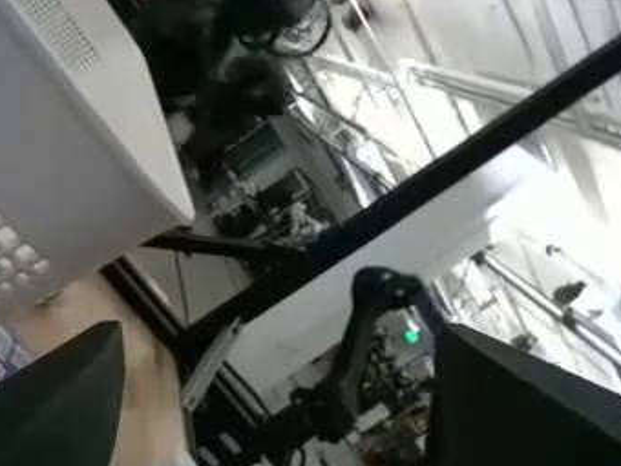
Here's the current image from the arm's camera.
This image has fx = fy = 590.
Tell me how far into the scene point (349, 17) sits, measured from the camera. 421.3 cm.
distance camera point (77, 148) 9.7 cm.
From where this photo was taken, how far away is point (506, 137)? 79.1 cm.
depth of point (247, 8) 52.0 cm.
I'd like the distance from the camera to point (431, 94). 418.2 cm.
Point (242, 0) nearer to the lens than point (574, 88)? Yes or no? Yes.
